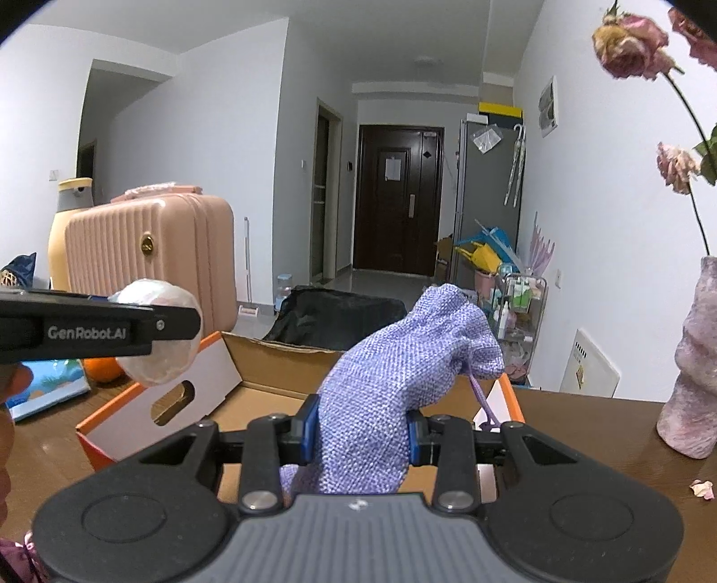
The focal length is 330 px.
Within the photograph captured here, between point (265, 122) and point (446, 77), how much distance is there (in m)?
2.461

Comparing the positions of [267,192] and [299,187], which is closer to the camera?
[267,192]

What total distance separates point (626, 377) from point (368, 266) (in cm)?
424.1

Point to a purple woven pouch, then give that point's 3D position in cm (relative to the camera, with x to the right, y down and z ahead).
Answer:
(395, 381), at (1.2, 2.0, 11.4)

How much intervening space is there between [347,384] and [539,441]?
6.8 cm

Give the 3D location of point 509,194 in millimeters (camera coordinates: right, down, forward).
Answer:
(1251, -1079, 2438)

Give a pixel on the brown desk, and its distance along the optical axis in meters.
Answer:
(583, 431), 0.322 meters

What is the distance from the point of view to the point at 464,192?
8.289 feet

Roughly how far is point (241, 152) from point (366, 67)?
2.098m

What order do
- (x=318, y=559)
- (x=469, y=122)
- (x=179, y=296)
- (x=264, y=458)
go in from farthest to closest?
(x=469, y=122) > (x=179, y=296) > (x=264, y=458) > (x=318, y=559)

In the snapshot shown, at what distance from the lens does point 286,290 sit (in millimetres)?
2913

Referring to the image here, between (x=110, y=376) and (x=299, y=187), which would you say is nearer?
(x=110, y=376)

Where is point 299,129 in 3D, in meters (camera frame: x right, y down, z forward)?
(-0.556, -1.784, 2.670)

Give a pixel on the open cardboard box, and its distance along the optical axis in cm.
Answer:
(269, 372), 38.0 cm

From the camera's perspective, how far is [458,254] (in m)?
2.657

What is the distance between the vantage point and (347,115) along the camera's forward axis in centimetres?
369.8

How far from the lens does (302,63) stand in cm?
236.2

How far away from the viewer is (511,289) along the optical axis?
169.0cm

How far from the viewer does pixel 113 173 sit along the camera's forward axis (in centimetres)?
281.1

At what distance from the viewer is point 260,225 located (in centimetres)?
260.5
